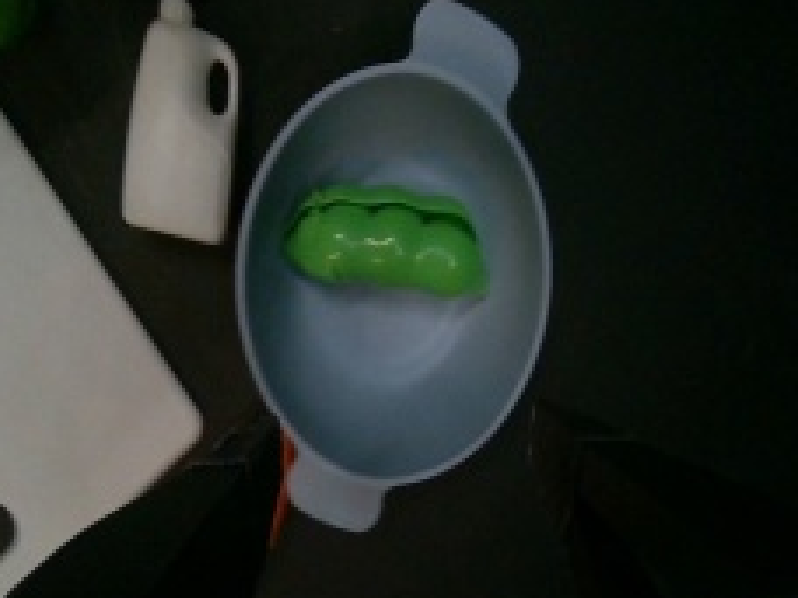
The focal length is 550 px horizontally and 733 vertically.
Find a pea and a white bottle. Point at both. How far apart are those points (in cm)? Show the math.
Pea: pixel (386, 243), depth ≈ 22.9 cm
White bottle: pixel (190, 117), depth ≈ 21.7 cm
Difference across the image ≈ 8.6 cm
Depth difference = 22.9 − 21.7 = 1.2 cm
Total distance = √(difference across the image² + depth difference²) = √(8.6² + 1.2²) = 8.7 cm
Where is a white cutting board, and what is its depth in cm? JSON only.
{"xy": [22, 326], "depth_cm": 25.1}
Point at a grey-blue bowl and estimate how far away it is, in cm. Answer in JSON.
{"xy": [491, 382], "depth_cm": 24.9}
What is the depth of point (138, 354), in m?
0.258
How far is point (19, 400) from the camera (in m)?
0.257
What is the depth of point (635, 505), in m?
0.098
